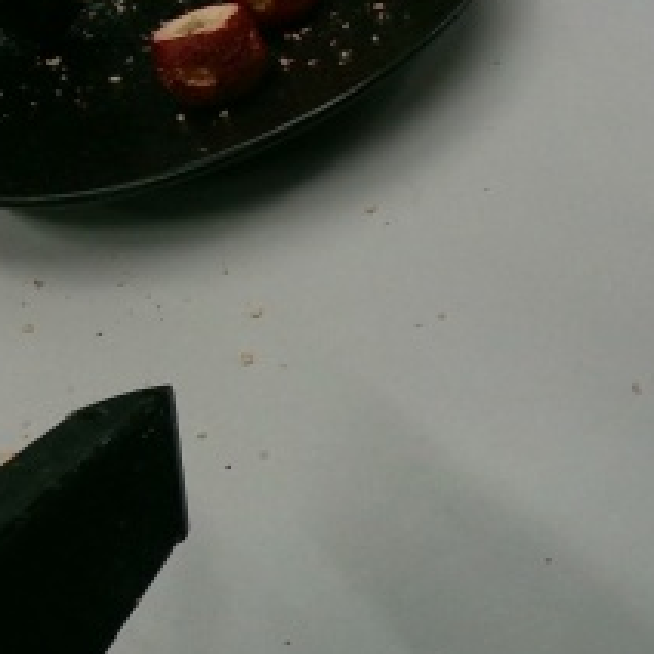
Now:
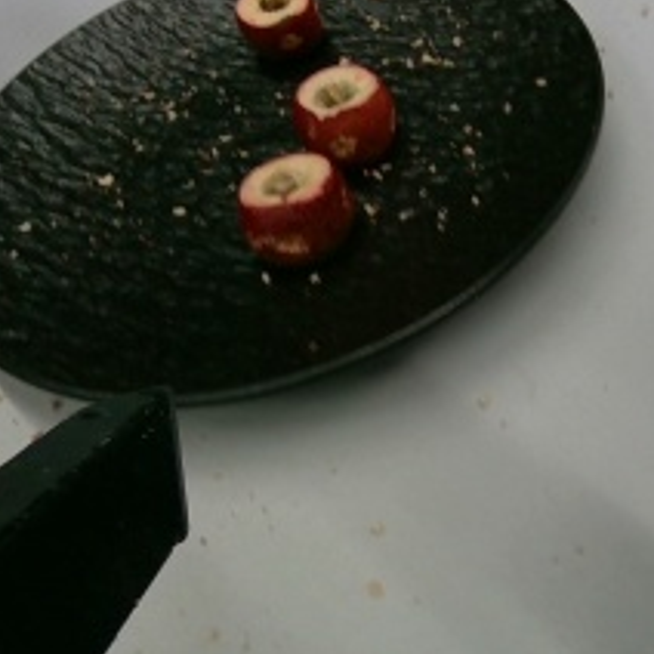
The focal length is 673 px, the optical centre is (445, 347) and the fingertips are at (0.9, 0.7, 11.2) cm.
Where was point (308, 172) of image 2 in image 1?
[219, 13]
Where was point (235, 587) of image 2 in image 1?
[124, 368]
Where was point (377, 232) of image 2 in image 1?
[287, 77]
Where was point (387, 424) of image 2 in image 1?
[280, 233]
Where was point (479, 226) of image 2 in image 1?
[375, 55]
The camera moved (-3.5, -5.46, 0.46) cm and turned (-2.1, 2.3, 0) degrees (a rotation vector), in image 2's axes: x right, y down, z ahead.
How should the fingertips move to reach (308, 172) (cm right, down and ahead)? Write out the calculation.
In image 1: (219, 13)
Lens distortion: small
Corrected for the turn = (219, 13) rotated by (2.1, -2.3, 0) degrees = (184, -24)
Parallax in y = -24 - 172 = -196 px
Pixels from centre = -24 - 347 = -371 px
Depth = (focal length · move down - pixels from centre · move ahead) / parallax = (673 · (-5.46) - (-371) · 0.46) / (-196) = (-3674.58 - (-170.66)) / (-196) = -3503.92 / (-196) = 17.9 cm
Right of the camera = (x - centre x) · depth / focal length = (308 - 445) · 17.9 / 673 = -3.6 cm
Down from the camera = (y - centre y) · depth / focal length = (172 - 347) · 17.9 / 673 = -4.7 cm
From the fingertips = (right, down, depth) - fingertips = (-3.6, -4.7, 17.9) - (0.9, 0.7, 11.2) = (-4.5, -5.4, 6.7) cm
Would the fingertips close on that exact spot? no
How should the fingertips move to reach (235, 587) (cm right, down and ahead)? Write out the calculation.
In image 1: (124, 368)
Lens distortion: small
Corrected for the turn = (124, 368) rotated by (2.1, -2.3, 0) degrees = (90, 343)
Parallax in y = 343 - 587 = -244 px
Pixels from centre = 343 - 347 = -4 px
Depth = (focal length · move down - pixels from centre · move ahead) / parallax = (673 · (-5.46) - (-4) · 0.46) / (-244) = (-3674.58 - (-1.84)) / (-244) = -3672.74 / (-244) = 15.1 cm
Right of the camera = (x - centre x) · depth / focal length = (235 - 445) · 15.1 / 673 = -4.7 cm
Down from the camera = (y - centre y) · depth / focal length = (587 - 347) · 15.1 / 673 = 5.4 cm
From the fingertips = (right, down, depth) - fingertips = (-4.7, 5.4, 15.1) - (0.9, 0.7, 11.2) = (-5.6, 4.7, 3.9) cm
Would the fingertips close on that exact spot? no
